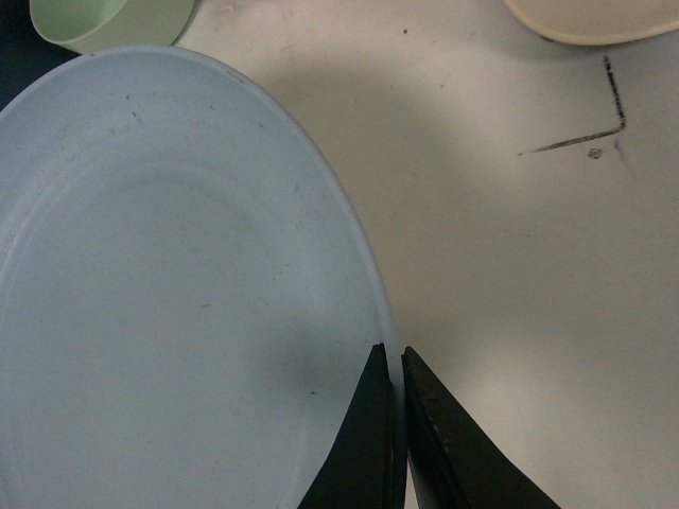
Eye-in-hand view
Query: Camera-wise, point <237, 449> or point <55, 212>, which is closer? Tell me briefly.
Result: From the camera's viewpoint, the closer of point <237, 449> and point <55, 212> is point <237, 449>.
Query: how far away is point <158, 285> from point <55, 212>
Tell me briefly.
Result: As the crow flies, point <55, 212> to point <158, 285> is 6.8 cm.
Query: Taking 8.5 cm as the threshold, is point <158, 285> beyond it from the camera?
Result: yes
Query: How far back from the lens is point <476, 16>? Tell me briefly.
Result: From the viewpoint of this photo, point <476, 16> is 20.6 cm away.
Query: For this image, is point <254, 214> less than 20 cm away from the camera?
Result: yes
